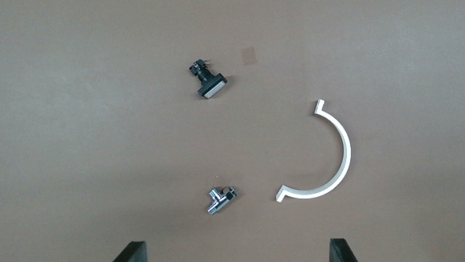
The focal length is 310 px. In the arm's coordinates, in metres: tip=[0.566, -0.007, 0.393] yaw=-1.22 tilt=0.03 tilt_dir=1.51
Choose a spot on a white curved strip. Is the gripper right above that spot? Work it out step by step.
White curved strip: at (286, 190)
Where the gripper would land: (260, 147)
Offset right in the image: about 0.044 m
Offset up in the image: about -0.074 m
Image right, in the arm's axes = (cos(yaw), sin(yaw)) = (cos(-1.22), sin(-1.22)) = (0.344, -0.939)
Image up, in the arm's axes = (-sin(yaw), cos(yaw)) = (0.939, 0.344)
Move = offset right * image right + offset up * image up = 0.044 * (0.344, -0.939) + (-0.074) * (0.939, 0.344) = (-0.054, -0.067) m
Goal = tip + move = (0.566, -0.007) + (-0.054, -0.067) = (0.512, -0.074) m
Length of the move = sqrt((-0.054)^2 + (-0.067)^2) = 0.086 m
Lined up (within 0.02 m)? 0.086 >= 0.02, so no
